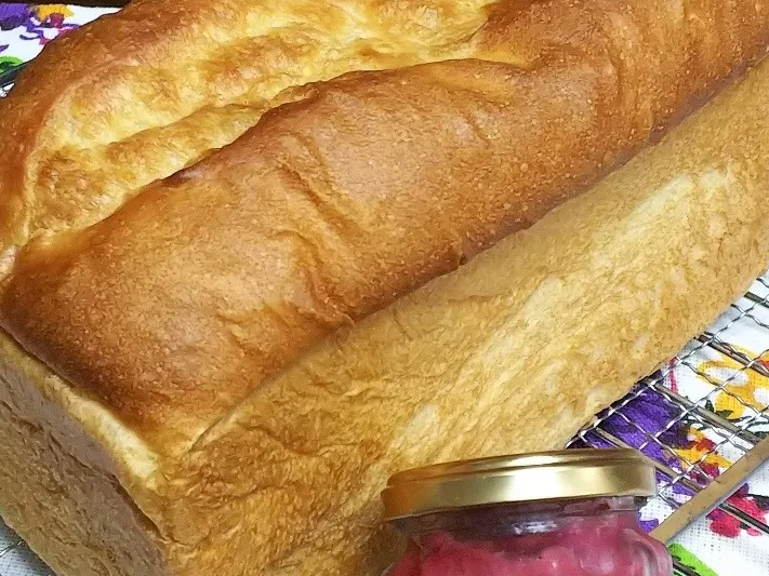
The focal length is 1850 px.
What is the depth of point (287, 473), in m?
0.38
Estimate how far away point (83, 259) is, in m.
0.36
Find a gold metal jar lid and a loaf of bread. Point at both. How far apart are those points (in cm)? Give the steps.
Gold metal jar lid: pixel (519, 481), depth ≈ 35.2 cm
Loaf of bread: pixel (355, 222), depth ≈ 37.5 cm
Gap in the image plane ≈ 5.9 cm
Depth gap = 37.5 - 35.2 = 2.3 cm
Distance = sqrt(gap in the image plane^2 + depth gap^2) = sqrt(5.9^2 + 2.3^2) = 6.3 cm
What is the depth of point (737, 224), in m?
0.48
